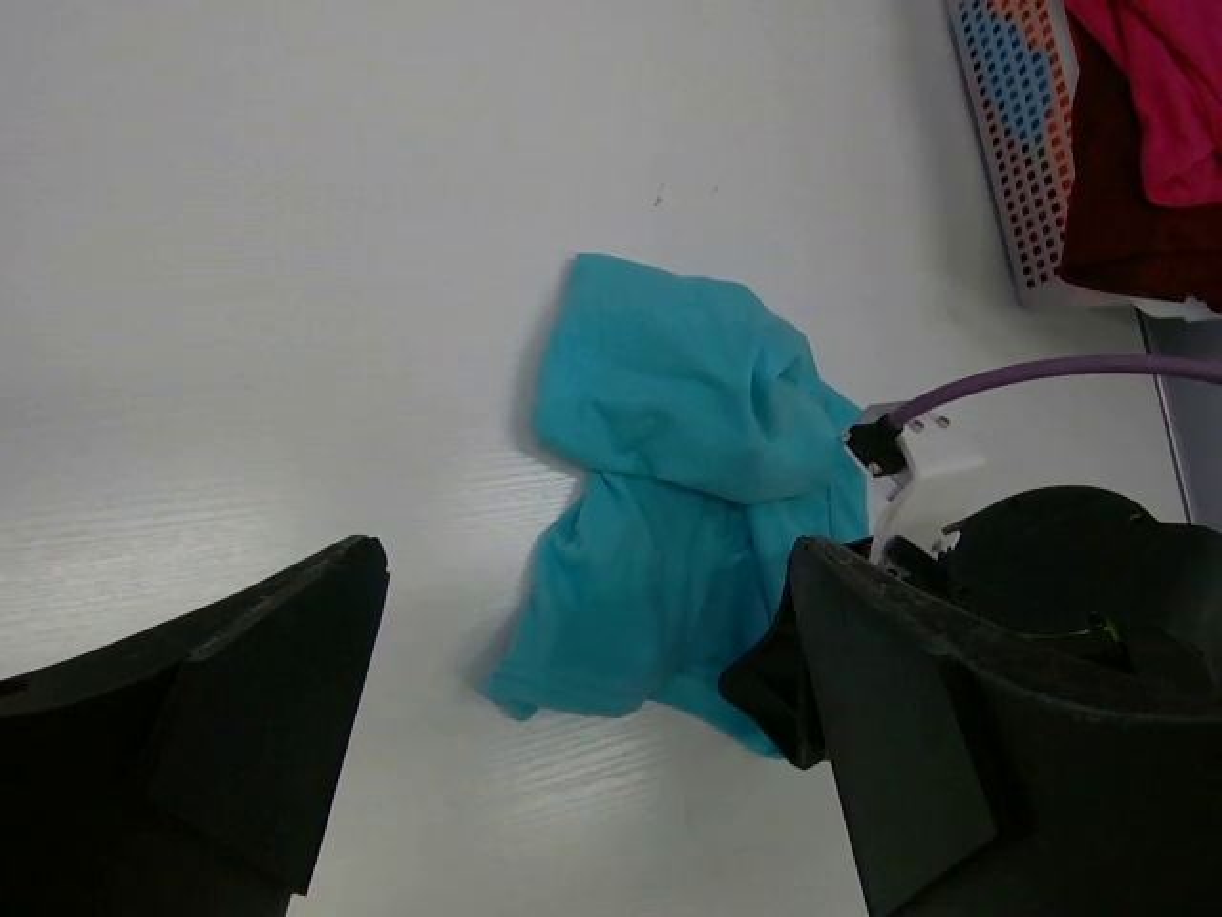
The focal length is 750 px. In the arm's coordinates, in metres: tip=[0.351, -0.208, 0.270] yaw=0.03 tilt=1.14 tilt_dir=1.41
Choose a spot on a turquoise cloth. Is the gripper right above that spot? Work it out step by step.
Turquoise cloth: pixel (697, 411)
Where the gripper would land: (414, 601)
Offset right in the picture ≈ 0.134 m
Offset up in the picture ≈ 0.098 m
Picture right, in the arm's axes = (cos(yaw), sin(yaw)) = (cos(0.03), sin(0.03)) = (1.000, 0.030)
Picture up, in the arm's axes = (-sin(yaw), cos(yaw)) = (-0.030, 1.000)
Move = offset right × picture right + offset up × picture up = 0.134 × (1.000, 0.030) + 0.098 × (-0.030, 1.000) = (0.131, 0.102) m
New position = tip + move = (0.351, -0.208) + (0.131, 0.102) = (0.482, -0.106) m
Distance to move = √(0.131² + 0.102²) = 0.166 m
Lined up (within 0.02 m)? 0.166 ≥ 0.02, so no
